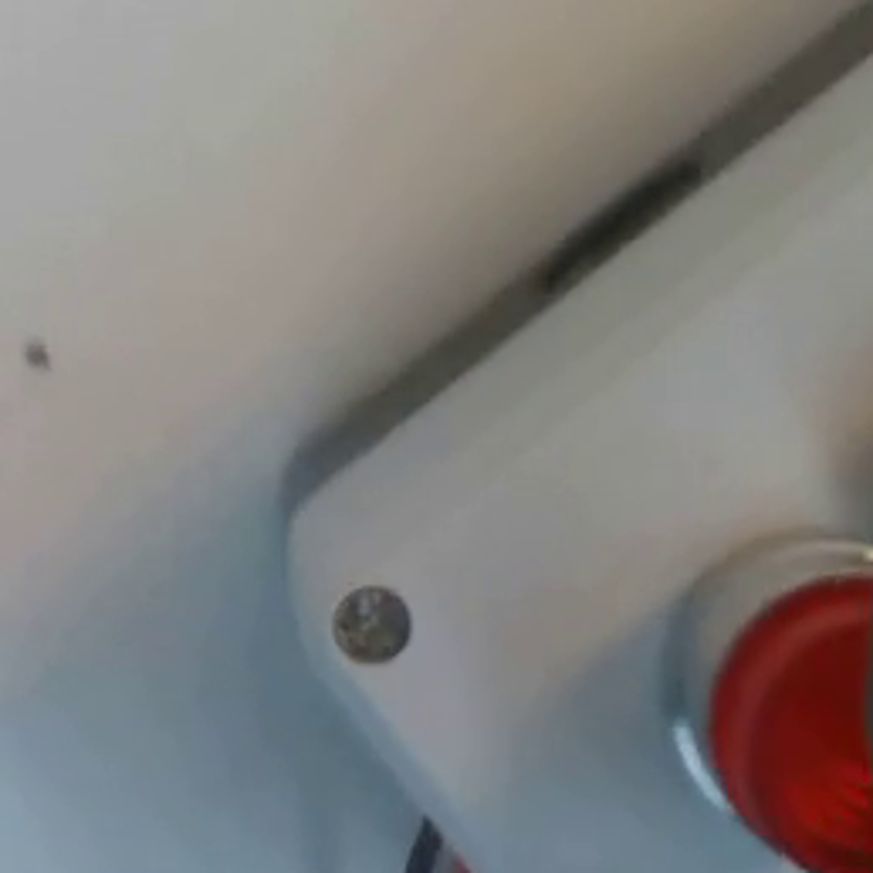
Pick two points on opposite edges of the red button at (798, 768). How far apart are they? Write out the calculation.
Actual size ~ 2.4 cm
Opposite edges: (789, 592), (803, 866)
Size in pixels = sqrt((803 - 789)**2 + (866 - 592)**2) = 274 px
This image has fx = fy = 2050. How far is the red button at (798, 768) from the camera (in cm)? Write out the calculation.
Depth = focal length * actual size / size in pixels = 2050 * 2.4 / 274 = 18.0 cm
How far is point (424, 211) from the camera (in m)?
0.261
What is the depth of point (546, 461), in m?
0.194
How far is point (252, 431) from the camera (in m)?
0.266
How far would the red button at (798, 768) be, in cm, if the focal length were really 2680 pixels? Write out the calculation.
Depth = focal length * actual size / size in pixels = 2680 * 2.4 / 274 = 23.5 cm
